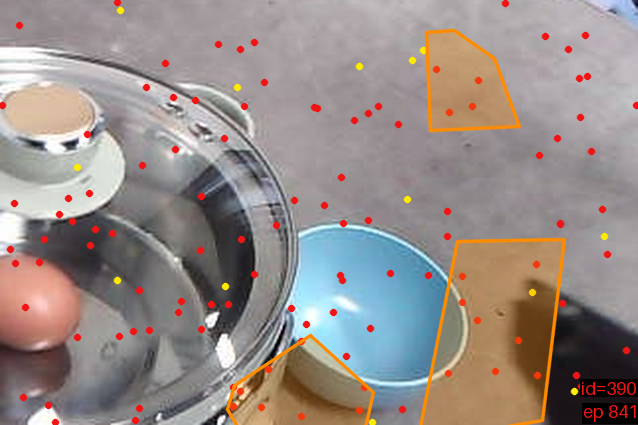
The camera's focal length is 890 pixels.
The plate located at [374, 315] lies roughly 44.4 cm from the fingertips.
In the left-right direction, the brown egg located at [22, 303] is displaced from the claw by 11.1 cm left.
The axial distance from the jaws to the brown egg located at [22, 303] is 26.6 cm.
